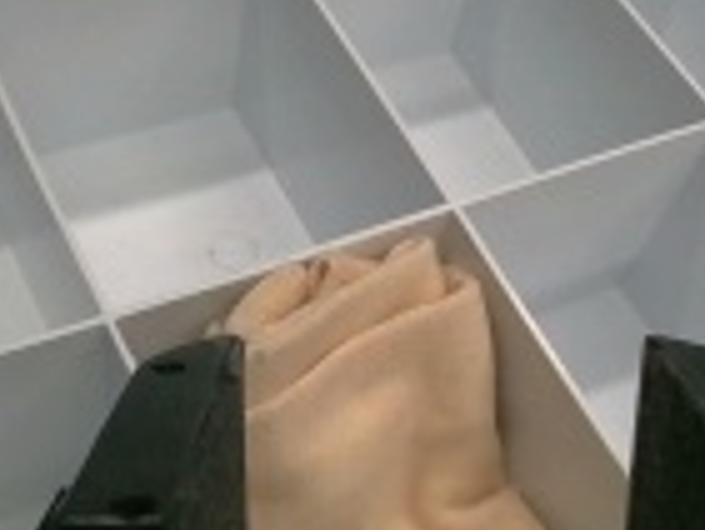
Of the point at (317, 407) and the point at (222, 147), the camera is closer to the point at (317, 407).
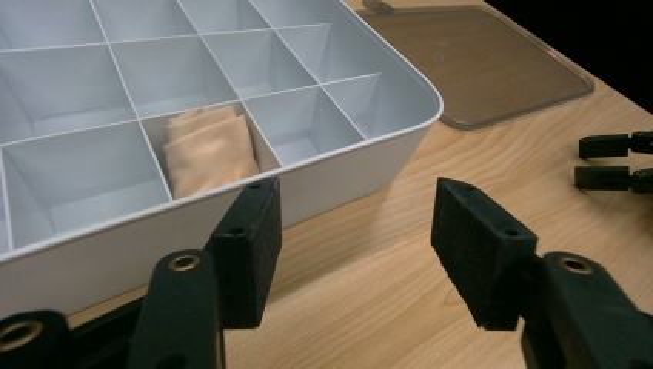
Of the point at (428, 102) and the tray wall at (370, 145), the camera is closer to the tray wall at (370, 145).
